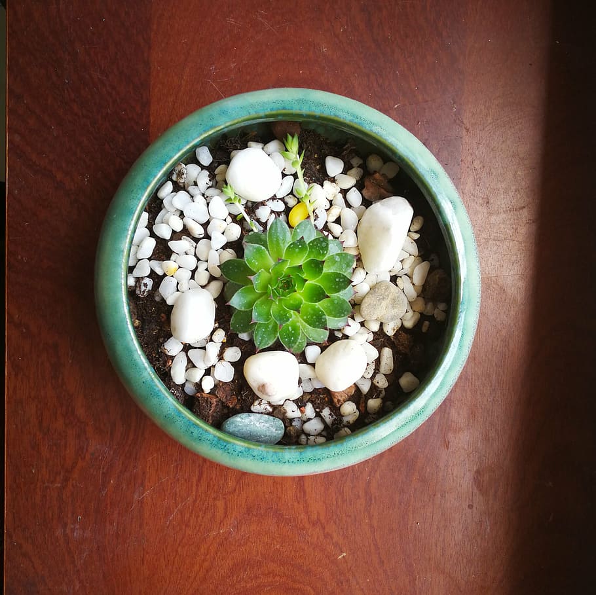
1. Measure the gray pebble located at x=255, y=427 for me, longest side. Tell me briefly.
The estimated length of the gray pebble located at x=255, y=427 is 3cm.
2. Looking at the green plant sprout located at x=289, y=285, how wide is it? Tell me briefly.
For the green plant sprout located at x=289, y=285, the width is 6cm.
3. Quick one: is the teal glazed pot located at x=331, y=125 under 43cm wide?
Yes.
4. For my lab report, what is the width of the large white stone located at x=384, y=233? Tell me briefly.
The large white stone located at x=384, y=233 is roughly 2cm across.
